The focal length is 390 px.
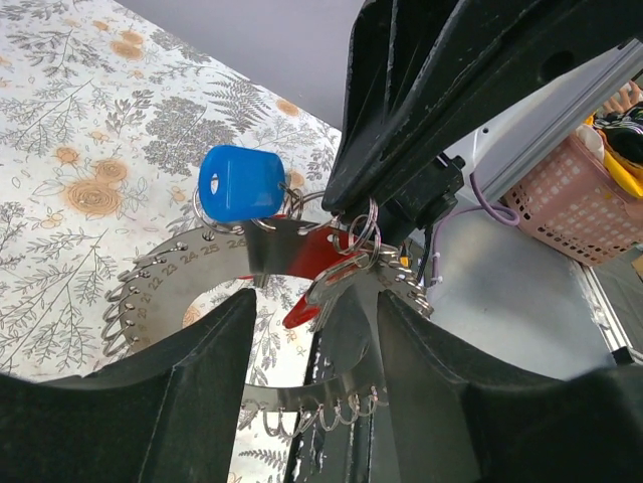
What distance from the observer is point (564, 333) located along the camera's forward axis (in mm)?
601

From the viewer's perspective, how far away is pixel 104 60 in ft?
1.585

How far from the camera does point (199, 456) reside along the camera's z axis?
0.082 m

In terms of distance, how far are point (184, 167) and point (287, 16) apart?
35.3 cm

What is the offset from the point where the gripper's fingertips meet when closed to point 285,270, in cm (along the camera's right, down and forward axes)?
(-1.1, -1.0, 0.0)

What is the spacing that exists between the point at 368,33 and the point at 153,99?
417 mm

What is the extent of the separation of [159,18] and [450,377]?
2.457ft

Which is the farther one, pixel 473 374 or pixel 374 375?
pixel 374 375

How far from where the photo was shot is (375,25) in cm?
14.7

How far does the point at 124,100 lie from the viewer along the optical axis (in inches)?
17.87

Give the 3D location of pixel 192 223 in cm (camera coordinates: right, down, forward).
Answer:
(-13.1, -2.3, 38.9)

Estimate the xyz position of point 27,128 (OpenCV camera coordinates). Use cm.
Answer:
(-27.8, -11.1, 36.3)

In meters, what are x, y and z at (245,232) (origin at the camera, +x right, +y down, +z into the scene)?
(-0.028, -0.005, 0.142)

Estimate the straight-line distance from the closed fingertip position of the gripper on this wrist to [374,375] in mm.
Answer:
83

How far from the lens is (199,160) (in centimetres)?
45.1

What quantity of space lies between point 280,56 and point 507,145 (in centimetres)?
44.1

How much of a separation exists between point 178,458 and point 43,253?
0.973 feet

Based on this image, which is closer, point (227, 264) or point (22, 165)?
point (227, 264)

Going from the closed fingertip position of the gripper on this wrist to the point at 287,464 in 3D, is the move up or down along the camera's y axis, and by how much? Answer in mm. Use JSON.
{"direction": "down", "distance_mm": 142}

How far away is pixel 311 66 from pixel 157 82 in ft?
0.885

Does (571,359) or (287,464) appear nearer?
(287,464)

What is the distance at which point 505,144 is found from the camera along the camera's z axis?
0.723 meters

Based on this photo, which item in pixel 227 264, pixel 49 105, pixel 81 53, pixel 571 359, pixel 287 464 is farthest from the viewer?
pixel 571 359

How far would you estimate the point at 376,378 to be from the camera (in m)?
0.208

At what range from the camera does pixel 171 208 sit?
1.266 ft

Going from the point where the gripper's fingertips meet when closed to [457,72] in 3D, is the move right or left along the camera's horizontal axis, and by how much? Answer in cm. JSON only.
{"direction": "right", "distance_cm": 4.2}

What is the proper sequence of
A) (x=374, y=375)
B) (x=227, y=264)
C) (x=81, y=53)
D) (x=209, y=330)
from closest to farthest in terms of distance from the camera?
(x=209, y=330) < (x=227, y=264) < (x=374, y=375) < (x=81, y=53)
